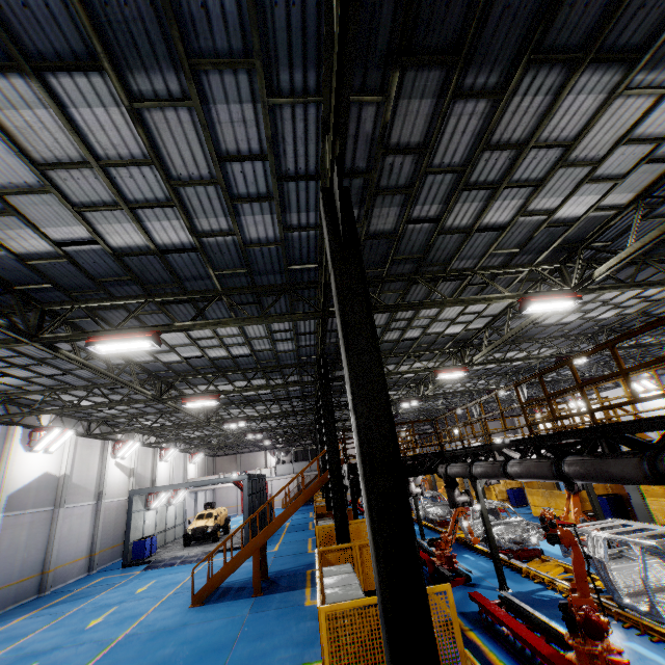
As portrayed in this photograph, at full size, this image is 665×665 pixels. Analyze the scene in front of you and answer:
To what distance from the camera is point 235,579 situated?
15320 mm

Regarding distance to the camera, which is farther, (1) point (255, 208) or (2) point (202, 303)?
(2) point (202, 303)

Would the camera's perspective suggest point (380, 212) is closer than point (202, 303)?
Yes

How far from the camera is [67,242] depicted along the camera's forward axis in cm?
702

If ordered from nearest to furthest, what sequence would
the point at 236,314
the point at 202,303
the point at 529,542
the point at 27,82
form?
the point at 27,82
the point at 202,303
the point at 236,314
the point at 529,542

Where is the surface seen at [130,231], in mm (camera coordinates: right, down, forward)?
(-4240, -2126, 6977)

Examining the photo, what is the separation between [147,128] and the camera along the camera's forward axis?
16.6 ft

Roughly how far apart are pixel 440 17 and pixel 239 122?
3056 mm

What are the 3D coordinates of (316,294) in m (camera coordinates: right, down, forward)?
(-0.51, -1.19, 10.48)

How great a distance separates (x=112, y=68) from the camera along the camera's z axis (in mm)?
4266

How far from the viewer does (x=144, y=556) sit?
850 inches

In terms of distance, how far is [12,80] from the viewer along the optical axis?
4.29 metres

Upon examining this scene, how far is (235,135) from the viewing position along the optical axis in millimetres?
5348

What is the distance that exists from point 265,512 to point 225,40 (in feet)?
105

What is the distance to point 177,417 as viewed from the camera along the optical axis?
2491cm

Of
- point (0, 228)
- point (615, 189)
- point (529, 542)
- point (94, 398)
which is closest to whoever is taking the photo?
point (0, 228)

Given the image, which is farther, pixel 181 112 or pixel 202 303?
pixel 202 303

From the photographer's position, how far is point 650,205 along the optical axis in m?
8.38

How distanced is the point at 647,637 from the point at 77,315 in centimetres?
1598

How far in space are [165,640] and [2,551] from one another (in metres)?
11.4

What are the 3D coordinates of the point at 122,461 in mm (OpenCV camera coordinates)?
(-16156, 9933, 25531)

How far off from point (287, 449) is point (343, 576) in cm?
3715

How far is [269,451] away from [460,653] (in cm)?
4902
